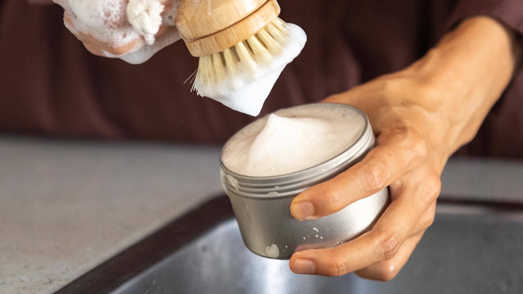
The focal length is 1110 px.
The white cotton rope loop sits 54 cm from the camera.
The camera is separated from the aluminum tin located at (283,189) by 57 cm.
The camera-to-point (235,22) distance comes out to 53 cm.
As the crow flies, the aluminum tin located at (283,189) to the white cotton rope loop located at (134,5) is 12 cm.
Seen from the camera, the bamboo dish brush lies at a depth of 53 cm.
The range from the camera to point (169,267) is 67 cm.
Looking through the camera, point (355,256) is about 58 cm away.
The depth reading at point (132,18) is 54 cm.
